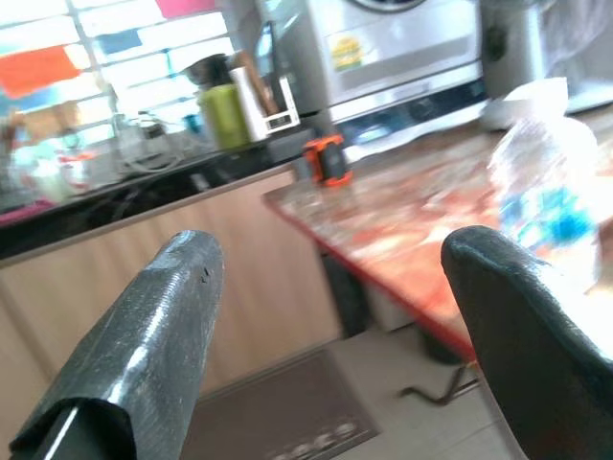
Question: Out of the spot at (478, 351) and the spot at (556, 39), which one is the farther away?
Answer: the spot at (556, 39)

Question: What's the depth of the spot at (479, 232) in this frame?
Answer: approximately 9.4 centimetres

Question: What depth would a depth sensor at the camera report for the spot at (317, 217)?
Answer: approximately 61.4 centimetres

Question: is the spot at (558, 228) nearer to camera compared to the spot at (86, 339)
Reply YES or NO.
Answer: NO

